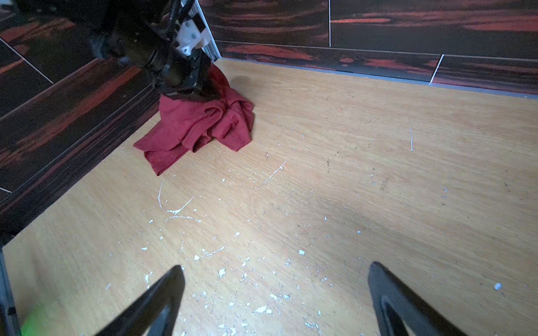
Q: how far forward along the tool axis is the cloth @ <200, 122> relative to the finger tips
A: 326mm.
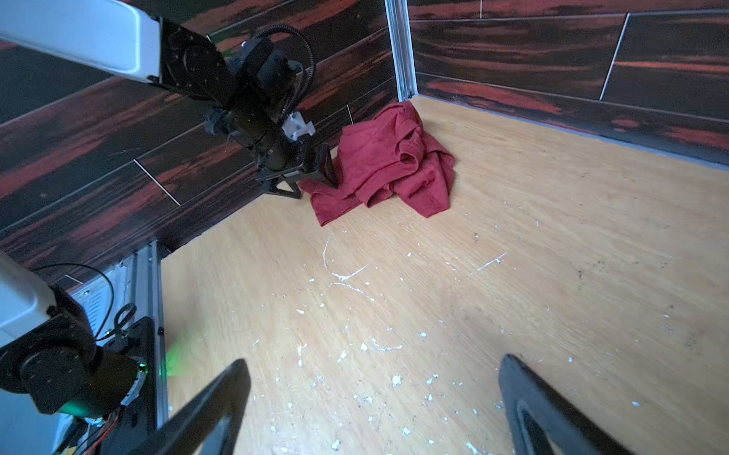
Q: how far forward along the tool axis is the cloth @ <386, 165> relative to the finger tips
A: 358mm.
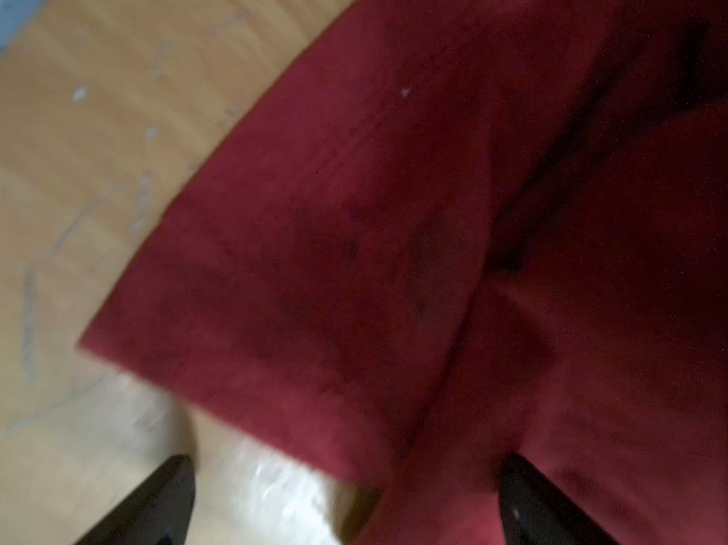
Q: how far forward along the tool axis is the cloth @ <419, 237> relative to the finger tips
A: 28mm.
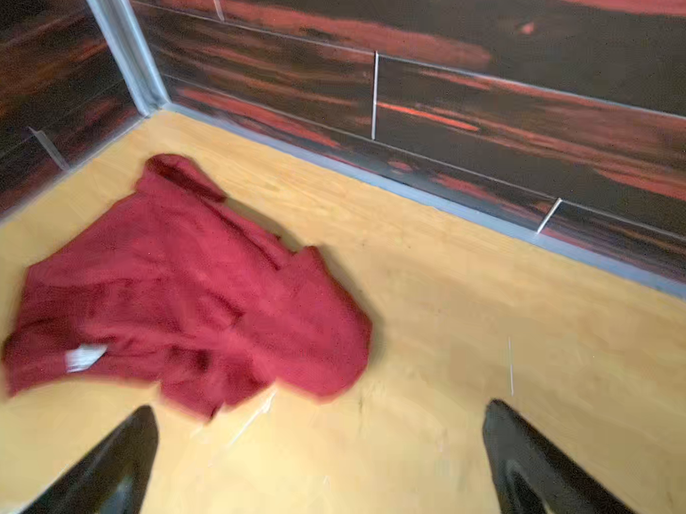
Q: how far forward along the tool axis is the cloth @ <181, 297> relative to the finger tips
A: 213mm.
